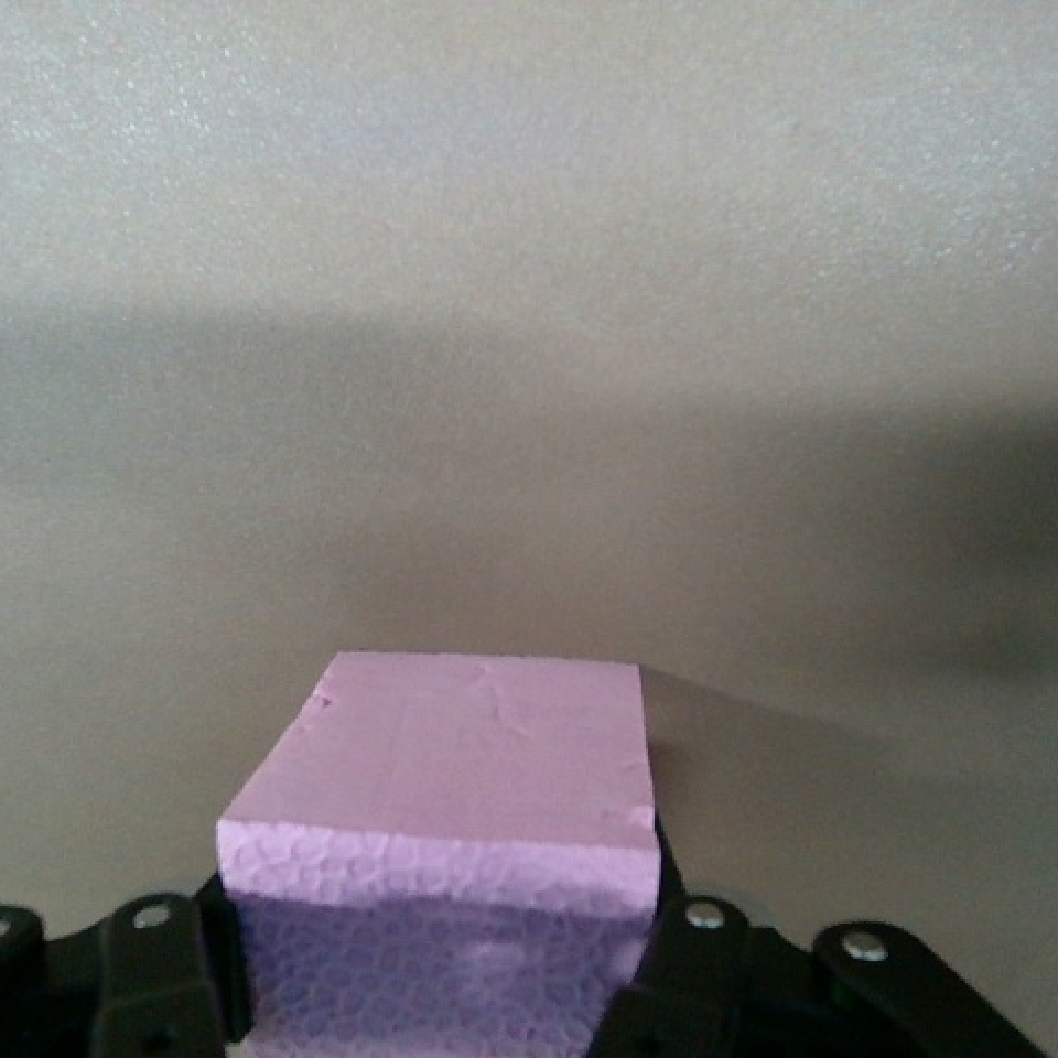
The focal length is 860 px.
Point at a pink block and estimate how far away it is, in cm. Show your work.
Location: (441, 854)
Opposite edges: (221, 855), (657, 855)
Size in the image = 657 - 221 = 436 px
Actual size ≈ 5.8 cm
Depth = focal length * actual size / size in the image = 860 * 5.8 / 436 = 11.4 cm
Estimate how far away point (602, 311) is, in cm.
14.8
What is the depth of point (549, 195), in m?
0.14
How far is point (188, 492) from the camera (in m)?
0.16
